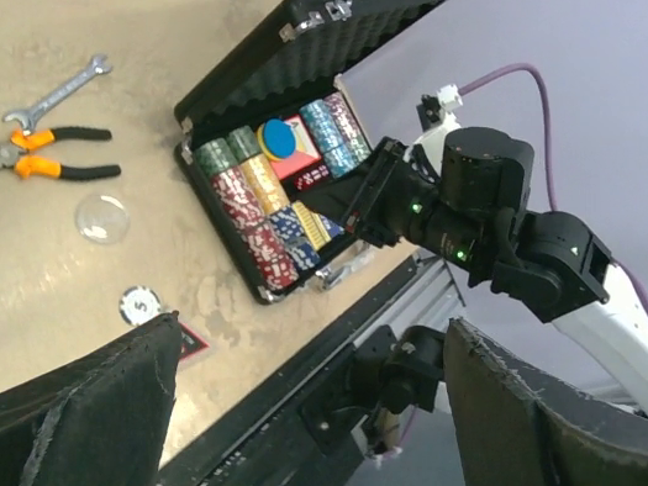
- camera range to point <589, 160>: 696 mm
- point <278, 137> camera range: 656 mm
- range to point <267, 306>: 631 mm
- depth reading for point <373, 422>: 678 mm
- distance camera to point <607, 163>: 683 mm
- depth reading for point <580, 210>: 727 mm
